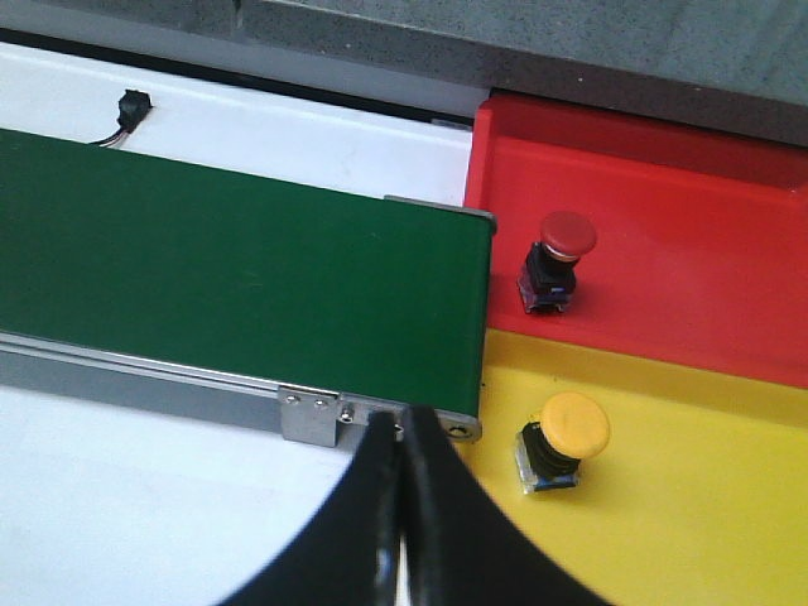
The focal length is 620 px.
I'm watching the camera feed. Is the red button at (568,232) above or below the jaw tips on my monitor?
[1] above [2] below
[1] above
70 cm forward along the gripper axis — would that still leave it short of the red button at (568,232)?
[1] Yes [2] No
[2] No
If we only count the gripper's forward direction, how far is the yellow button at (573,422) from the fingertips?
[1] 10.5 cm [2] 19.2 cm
[2] 19.2 cm
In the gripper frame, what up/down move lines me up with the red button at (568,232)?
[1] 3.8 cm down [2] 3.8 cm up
[1] 3.8 cm down
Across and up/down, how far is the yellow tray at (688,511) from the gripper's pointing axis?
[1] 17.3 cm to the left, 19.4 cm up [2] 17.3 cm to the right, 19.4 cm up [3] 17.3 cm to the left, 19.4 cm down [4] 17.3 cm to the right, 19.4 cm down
[4] 17.3 cm to the right, 19.4 cm down
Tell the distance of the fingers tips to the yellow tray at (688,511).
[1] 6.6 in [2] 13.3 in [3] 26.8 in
[2] 13.3 in
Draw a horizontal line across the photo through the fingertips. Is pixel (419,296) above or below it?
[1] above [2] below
[1] above
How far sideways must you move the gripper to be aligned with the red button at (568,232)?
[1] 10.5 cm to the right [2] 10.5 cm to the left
[1] 10.5 cm to the right
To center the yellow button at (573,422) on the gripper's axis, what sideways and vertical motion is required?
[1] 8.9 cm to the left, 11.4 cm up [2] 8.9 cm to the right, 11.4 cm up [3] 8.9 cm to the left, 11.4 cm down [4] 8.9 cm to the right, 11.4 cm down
[4] 8.9 cm to the right, 11.4 cm down
